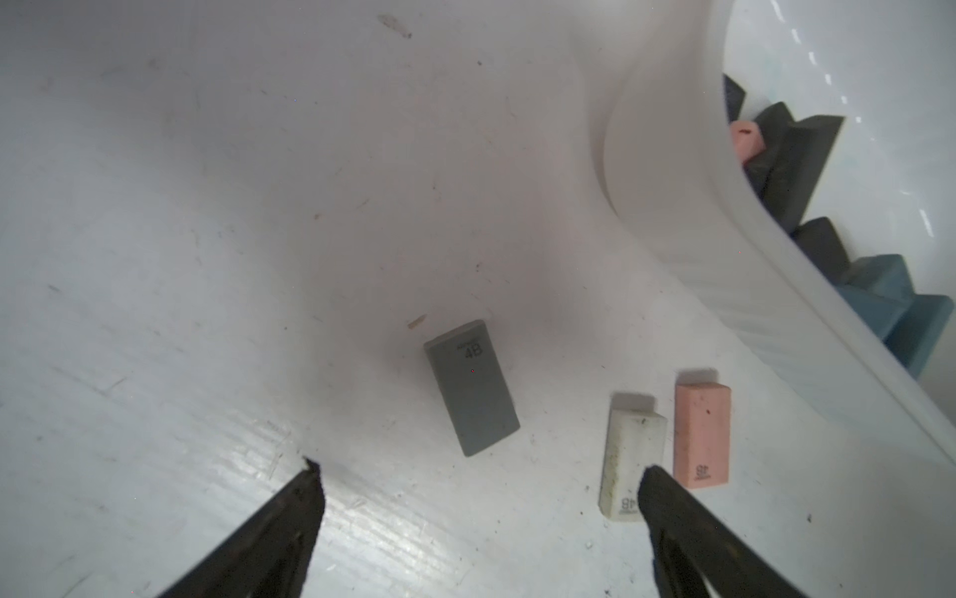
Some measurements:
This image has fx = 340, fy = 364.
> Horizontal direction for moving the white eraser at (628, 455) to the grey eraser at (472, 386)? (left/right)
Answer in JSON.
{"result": "left"}
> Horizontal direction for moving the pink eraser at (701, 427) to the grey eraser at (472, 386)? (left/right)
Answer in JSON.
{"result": "left"}
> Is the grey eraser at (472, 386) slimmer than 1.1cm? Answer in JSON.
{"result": false}
